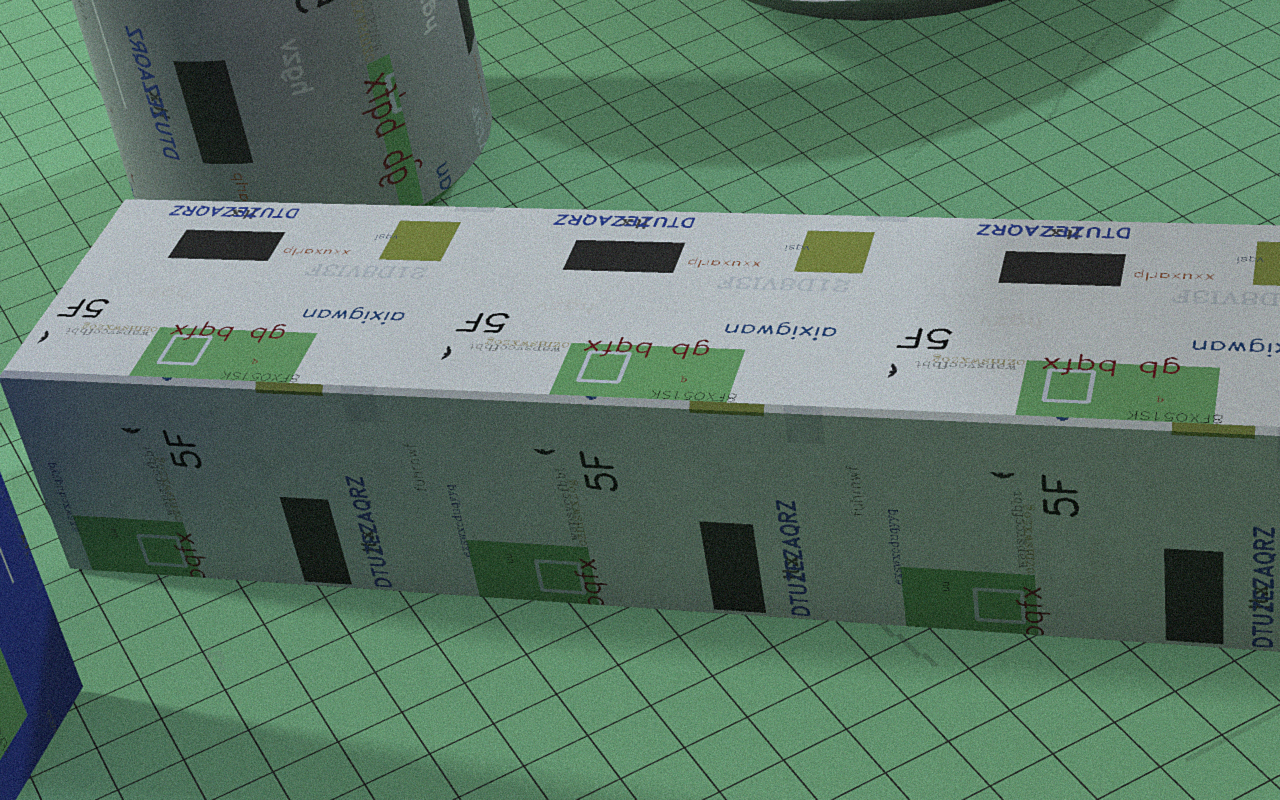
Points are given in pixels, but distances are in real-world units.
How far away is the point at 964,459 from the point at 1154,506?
0.98 inches

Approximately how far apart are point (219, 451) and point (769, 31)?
171mm

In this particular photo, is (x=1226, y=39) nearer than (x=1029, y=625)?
No

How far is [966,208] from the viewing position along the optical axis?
42.6 centimetres

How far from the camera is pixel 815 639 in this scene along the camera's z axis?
34.8 centimetres

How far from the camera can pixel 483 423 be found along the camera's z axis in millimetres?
342

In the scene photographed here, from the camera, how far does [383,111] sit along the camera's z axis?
0.426m

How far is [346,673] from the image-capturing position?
35.6 cm

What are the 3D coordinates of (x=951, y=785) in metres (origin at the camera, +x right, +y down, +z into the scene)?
(0.040, 0.050, 0.323)

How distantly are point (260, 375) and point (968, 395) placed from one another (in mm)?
99

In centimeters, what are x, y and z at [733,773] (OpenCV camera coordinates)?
(1.2, 4.9, 33.0)

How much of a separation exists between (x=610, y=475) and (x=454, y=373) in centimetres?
2.6

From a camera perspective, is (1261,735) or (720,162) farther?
(720,162)

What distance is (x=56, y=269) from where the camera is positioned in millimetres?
452

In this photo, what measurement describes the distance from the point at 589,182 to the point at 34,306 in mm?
101

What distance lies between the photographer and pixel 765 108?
0.461 meters

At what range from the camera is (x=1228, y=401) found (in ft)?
1.034

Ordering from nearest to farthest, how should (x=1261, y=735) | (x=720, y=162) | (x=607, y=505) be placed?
(x=1261, y=735) < (x=607, y=505) < (x=720, y=162)

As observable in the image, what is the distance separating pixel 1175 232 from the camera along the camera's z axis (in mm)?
346

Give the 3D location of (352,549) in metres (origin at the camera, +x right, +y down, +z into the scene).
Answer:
(-0.042, 0.022, 0.364)

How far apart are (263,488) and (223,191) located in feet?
0.282

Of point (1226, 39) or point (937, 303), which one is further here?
point (1226, 39)

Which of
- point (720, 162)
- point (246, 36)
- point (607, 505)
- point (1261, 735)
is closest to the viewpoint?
point (1261, 735)
